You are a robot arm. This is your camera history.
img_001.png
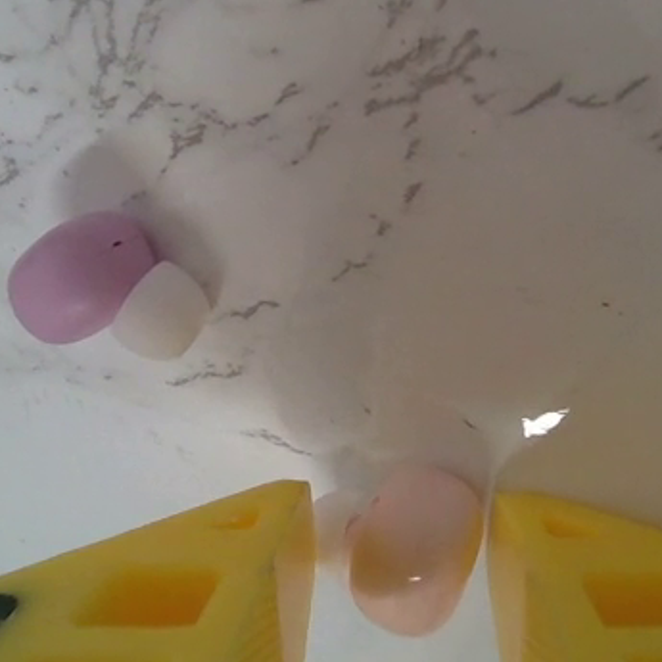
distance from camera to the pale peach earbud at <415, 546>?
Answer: 8.7 cm
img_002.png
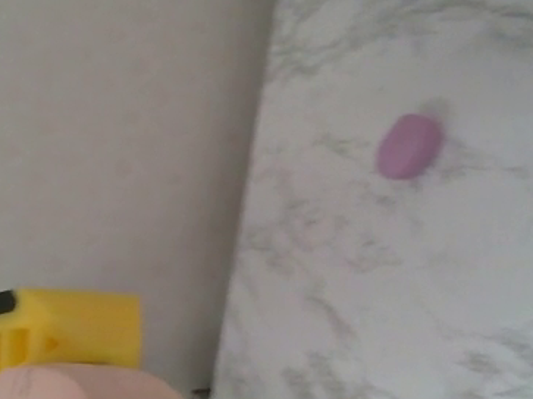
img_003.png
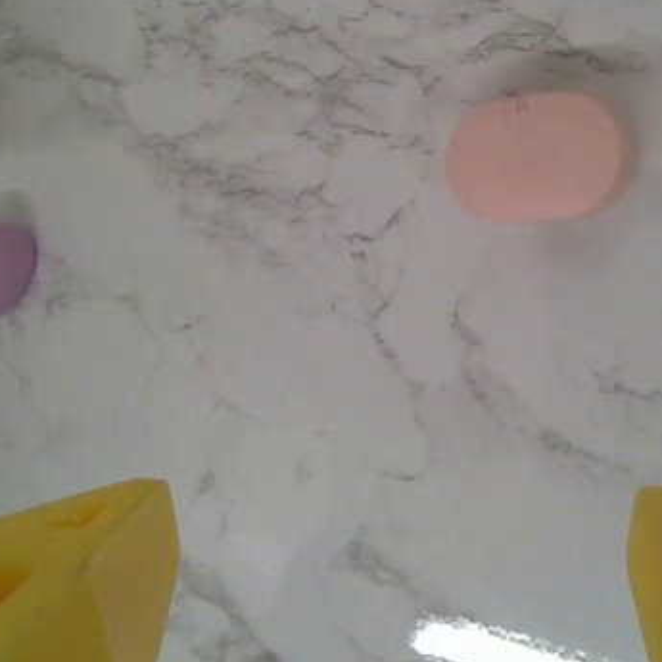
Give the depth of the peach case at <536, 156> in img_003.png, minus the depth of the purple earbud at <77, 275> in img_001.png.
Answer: 14.4 cm
